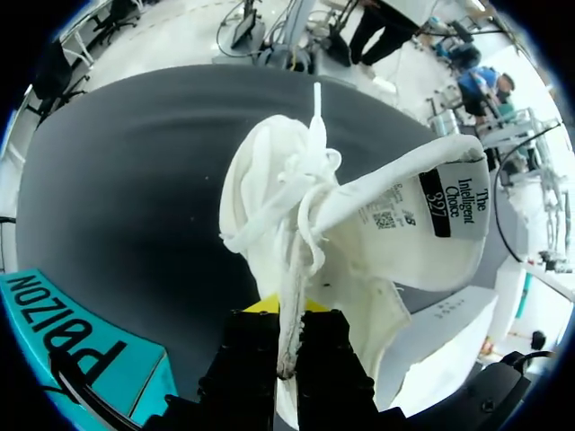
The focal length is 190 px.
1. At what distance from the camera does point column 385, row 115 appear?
25.5 cm
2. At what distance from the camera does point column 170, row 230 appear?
18.1 cm
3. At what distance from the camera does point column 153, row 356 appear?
13.8 cm
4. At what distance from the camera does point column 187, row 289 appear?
18.2 cm
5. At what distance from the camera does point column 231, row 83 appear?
20.3 cm
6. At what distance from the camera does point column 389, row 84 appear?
126.2 cm
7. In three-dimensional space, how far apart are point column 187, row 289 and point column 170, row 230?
6.9 cm
